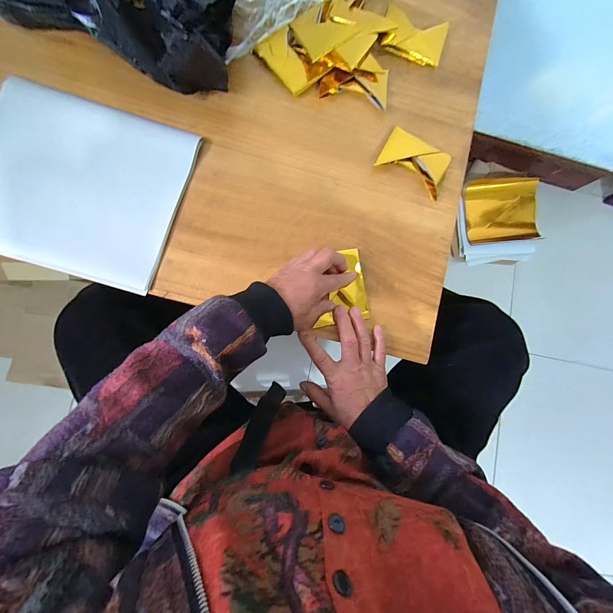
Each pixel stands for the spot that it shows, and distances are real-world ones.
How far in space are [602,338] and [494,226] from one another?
1.984 ft

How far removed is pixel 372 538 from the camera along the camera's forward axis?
0.200 m

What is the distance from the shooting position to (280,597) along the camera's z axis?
16.0 cm

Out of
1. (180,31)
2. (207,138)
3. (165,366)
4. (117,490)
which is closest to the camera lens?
(117,490)

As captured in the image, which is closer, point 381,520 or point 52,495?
point 52,495

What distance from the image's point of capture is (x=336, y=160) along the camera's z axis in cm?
39.7

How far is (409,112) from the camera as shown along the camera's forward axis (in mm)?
407

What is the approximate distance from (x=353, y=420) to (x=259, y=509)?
15.7 centimetres

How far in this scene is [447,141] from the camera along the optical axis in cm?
40.8

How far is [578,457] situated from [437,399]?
4.227ft

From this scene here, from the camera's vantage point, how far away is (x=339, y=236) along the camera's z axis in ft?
1.263

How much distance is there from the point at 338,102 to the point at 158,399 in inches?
17.12

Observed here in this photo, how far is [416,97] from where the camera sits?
41.4cm

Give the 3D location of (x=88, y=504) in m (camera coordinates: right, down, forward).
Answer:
(-0.135, 0.122, 0.186)

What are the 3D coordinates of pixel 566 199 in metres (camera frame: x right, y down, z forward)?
(0.938, -0.389, 0.987)

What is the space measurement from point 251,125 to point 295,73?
10.4cm

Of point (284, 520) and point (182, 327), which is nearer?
point (284, 520)

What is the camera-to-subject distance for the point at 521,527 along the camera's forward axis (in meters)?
0.265

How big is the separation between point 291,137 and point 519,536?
508mm

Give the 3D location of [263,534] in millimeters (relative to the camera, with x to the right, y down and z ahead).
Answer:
(-28, 146, 191)

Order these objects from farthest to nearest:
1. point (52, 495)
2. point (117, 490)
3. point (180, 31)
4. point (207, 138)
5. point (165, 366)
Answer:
1. point (207, 138)
2. point (180, 31)
3. point (165, 366)
4. point (117, 490)
5. point (52, 495)

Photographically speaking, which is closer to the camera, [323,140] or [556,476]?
[323,140]

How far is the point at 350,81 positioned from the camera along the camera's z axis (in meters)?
0.400
